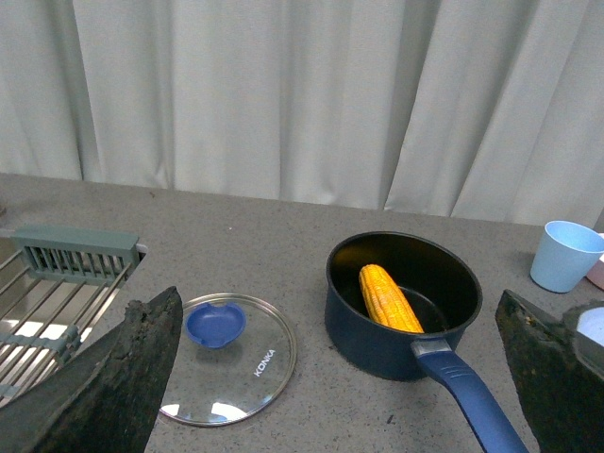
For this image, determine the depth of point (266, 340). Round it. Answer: Its depth is about 17 inches.
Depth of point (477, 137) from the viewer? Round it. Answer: Around 25 inches.
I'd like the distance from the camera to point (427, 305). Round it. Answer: That's 19 inches.
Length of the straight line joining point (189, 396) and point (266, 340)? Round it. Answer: Straight line: 4 inches.
